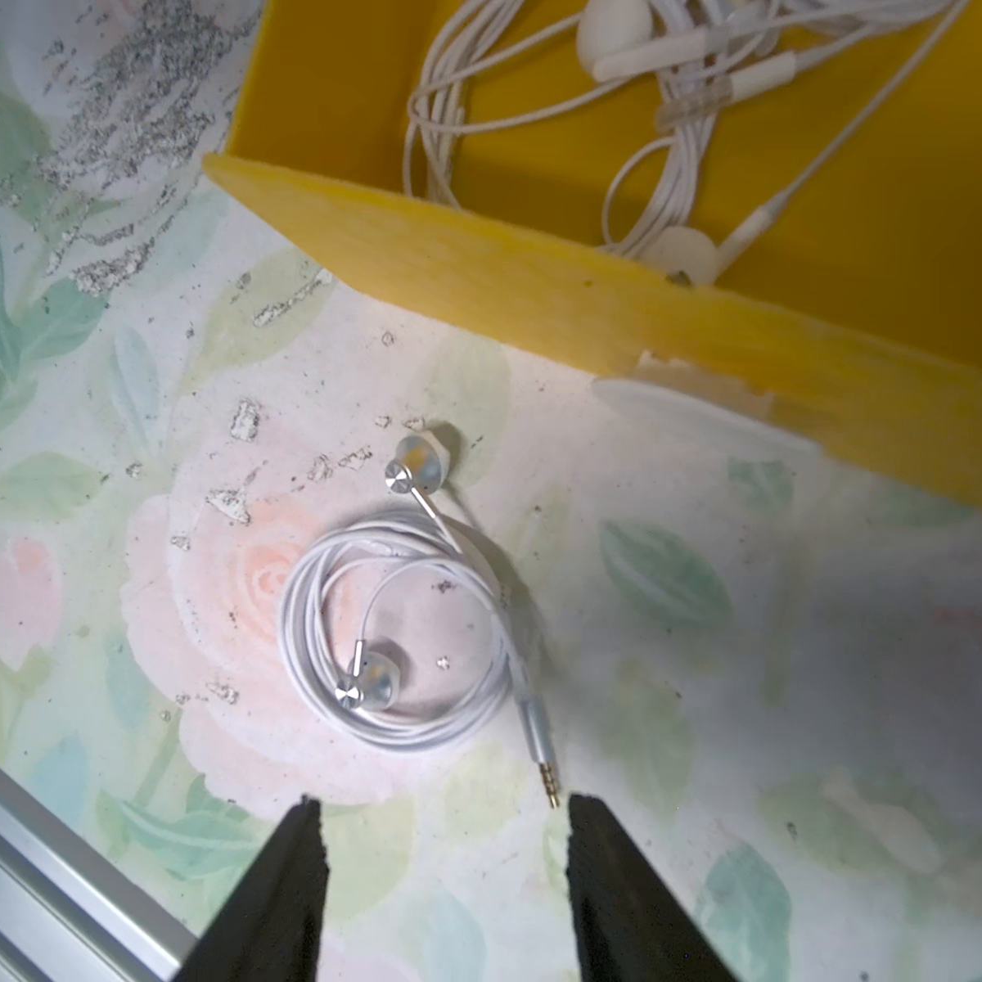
the white earbud @ [623, 35] depth along approach from the jaw tips	8.8 cm
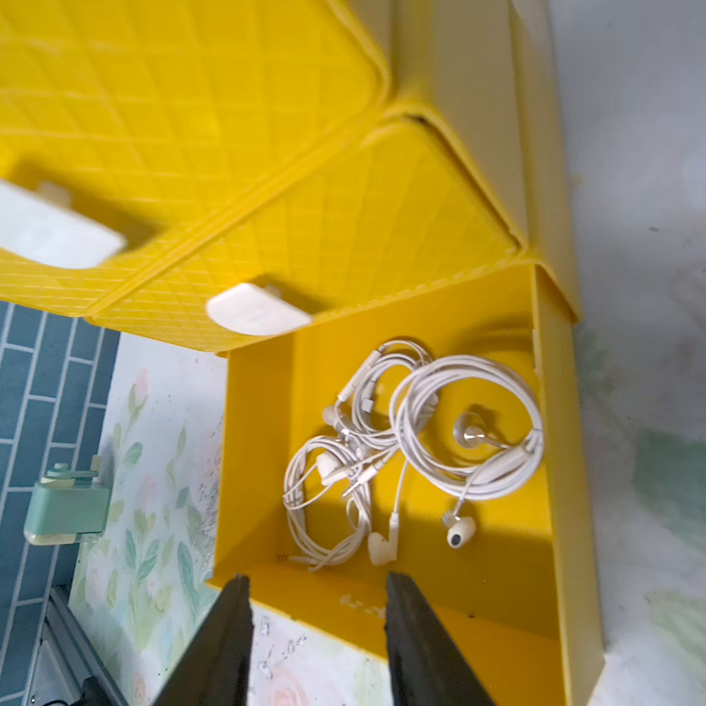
the white earbud @ [460, 525] depth along approach from the jaw tips	7.7 cm
